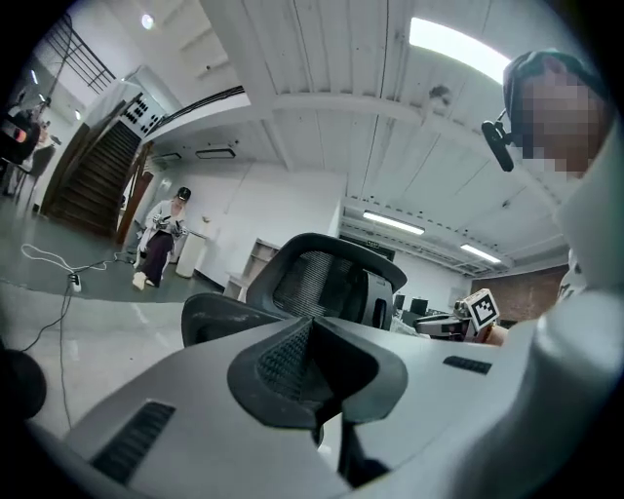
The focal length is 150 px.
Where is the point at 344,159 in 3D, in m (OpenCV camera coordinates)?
(0.541, -1.418, 2.132)

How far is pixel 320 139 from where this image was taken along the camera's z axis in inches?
75.30

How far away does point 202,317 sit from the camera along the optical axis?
6.59 inches

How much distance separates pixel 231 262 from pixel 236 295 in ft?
1.912

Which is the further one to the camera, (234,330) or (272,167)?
(272,167)

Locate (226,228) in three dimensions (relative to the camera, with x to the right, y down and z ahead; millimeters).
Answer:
(-1556, -344, 2487)

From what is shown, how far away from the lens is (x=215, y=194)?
8.972ft

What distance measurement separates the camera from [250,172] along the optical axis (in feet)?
8.959

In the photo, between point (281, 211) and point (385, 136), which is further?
point (281, 211)

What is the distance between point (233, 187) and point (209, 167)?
52.07 inches

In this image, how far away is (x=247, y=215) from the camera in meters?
2.477

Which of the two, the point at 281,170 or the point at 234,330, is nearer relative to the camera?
the point at 234,330

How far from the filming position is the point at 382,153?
1745 millimetres

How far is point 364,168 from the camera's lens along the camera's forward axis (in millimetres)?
2161

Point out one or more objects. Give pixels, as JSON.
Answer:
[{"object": "chair", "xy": [321, 277]}]

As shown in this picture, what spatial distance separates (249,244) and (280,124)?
195.2 cm

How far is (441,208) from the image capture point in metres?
2.098

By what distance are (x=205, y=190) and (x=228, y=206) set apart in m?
0.977
